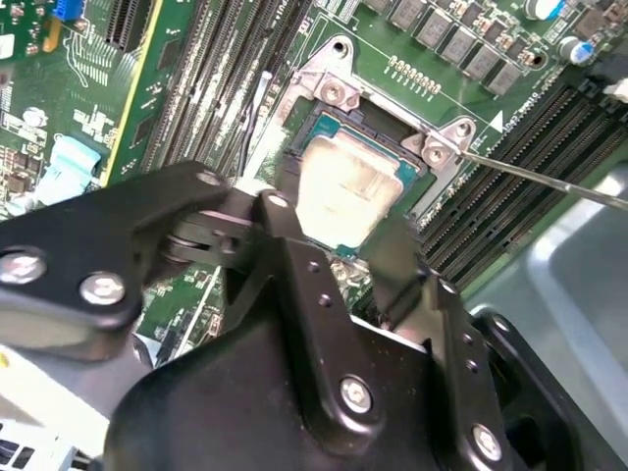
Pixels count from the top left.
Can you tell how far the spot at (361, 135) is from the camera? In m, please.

0.148 m

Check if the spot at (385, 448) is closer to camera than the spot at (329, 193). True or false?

true

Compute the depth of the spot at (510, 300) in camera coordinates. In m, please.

0.175 m

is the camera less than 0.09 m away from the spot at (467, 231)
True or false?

false

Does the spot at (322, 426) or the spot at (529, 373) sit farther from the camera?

the spot at (529, 373)

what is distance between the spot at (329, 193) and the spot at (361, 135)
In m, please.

0.026 m

